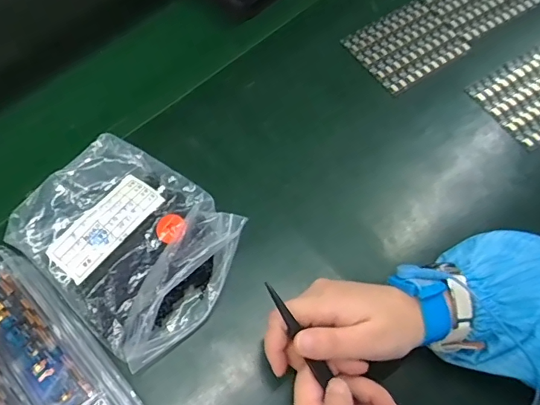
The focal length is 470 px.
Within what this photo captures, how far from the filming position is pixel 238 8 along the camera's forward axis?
0.499 meters

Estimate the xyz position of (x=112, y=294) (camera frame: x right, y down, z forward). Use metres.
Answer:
(-0.124, 0.072, 0.355)

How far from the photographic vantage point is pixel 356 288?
12.24 inches

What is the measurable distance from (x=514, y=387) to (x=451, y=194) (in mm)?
163

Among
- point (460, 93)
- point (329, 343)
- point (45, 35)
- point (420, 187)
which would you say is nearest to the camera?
point (329, 343)

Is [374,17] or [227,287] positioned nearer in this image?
[227,287]

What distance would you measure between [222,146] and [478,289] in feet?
0.785

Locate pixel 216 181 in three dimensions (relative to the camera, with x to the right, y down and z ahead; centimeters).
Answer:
(-4.9, -1.8, 42.0)

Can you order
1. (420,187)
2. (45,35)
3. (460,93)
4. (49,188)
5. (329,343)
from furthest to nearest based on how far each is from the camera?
(45,35), (460,93), (420,187), (49,188), (329,343)

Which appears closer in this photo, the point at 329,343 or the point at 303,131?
the point at 329,343

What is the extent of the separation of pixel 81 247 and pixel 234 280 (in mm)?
125

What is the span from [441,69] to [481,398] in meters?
0.303

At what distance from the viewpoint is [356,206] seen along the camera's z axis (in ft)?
1.370

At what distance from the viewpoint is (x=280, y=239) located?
0.399m

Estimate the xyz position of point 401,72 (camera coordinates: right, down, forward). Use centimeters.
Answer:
(12.5, -12.5, 48.6)

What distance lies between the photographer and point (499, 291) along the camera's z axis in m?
0.327

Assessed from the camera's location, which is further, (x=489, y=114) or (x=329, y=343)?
(x=489, y=114)

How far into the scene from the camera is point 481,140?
45.4 centimetres

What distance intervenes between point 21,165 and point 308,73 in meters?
0.305

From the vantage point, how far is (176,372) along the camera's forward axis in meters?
0.345

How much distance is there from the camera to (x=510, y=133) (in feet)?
1.519

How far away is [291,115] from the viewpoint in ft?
1.483

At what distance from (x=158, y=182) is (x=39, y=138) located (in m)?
0.173
